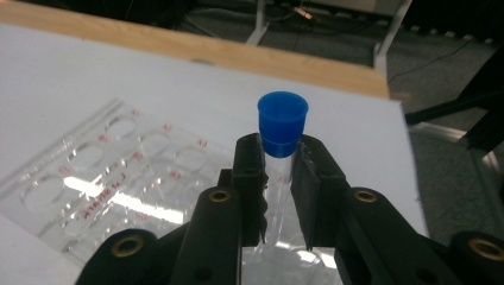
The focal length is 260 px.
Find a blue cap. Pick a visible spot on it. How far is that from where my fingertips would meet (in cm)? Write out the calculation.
Where the fingertips would meet: at (271, 157), depth ≈ 11.2 cm
Blue cap: at (282, 106), depth ≈ 6.9 cm
Forward = object depth − fingertip depth = 6.9 − 11.2 = -4.3 cm
Right of the fingertips ≈ -0.1 cm
Down from the fingertips ≈ -1.6 cm
Distance = √(forward² + right² + down²) = √((-4.3)² + (-0.1)² + (-1.6)²) = 4.6 cm
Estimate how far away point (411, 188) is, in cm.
21.3
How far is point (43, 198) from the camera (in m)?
0.19
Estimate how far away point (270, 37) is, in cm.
164.9
